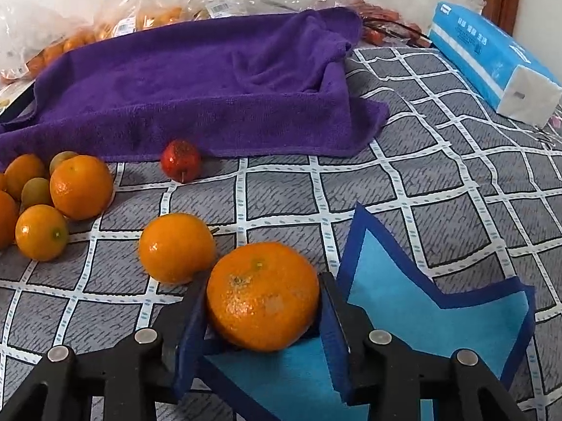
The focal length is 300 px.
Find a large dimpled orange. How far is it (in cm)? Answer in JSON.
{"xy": [263, 295], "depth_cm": 9.4}
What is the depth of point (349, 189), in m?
0.16
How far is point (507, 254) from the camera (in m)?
0.11
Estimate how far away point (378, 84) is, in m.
0.23
